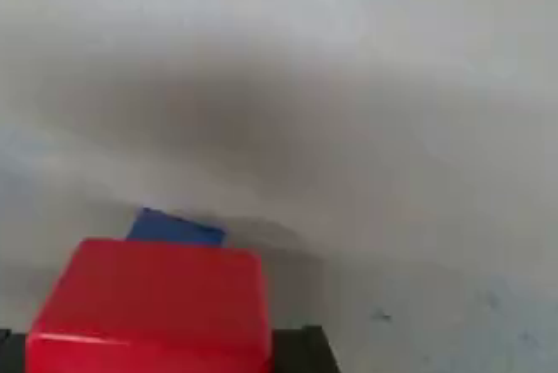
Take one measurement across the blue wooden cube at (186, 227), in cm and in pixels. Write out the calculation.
Real size: about 3.2 cm
Edge pixels: (131, 223), (224, 230)
Apparent size = sqrt((224 - 131)^2 + (230 - 223)^2) = 93 px
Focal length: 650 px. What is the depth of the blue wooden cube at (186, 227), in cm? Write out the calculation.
Depth = focal length * real size / apparent size = 650 * 3.2 / 93 = 22.4 cm
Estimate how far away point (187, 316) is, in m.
0.127
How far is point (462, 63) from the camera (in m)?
0.219
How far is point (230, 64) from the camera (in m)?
0.223
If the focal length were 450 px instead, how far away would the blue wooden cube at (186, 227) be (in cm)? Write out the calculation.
Depth = focal length * real size / apparent size = 450 * 3.2 / 93 = 15.5 cm
